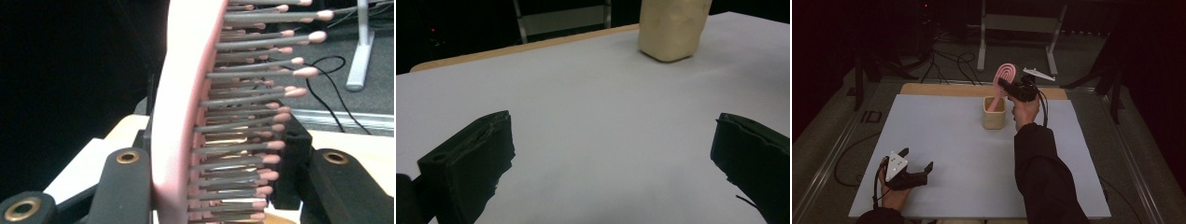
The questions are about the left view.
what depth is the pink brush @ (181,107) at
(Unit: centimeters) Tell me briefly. Maybe 6.3cm.
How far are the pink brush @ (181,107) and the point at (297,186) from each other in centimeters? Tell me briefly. ~4.4cm
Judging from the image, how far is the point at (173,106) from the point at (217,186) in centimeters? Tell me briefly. Close to 2.8cm.
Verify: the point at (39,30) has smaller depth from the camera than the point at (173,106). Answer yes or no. No.
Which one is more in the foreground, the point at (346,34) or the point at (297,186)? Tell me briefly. Should be the point at (297,186).
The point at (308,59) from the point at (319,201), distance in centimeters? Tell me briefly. I get 160.6cm.
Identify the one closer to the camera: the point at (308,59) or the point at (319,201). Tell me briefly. The nearer one is the point at (319,201).
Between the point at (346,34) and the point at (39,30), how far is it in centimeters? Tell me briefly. My estimate is 161.7cm.
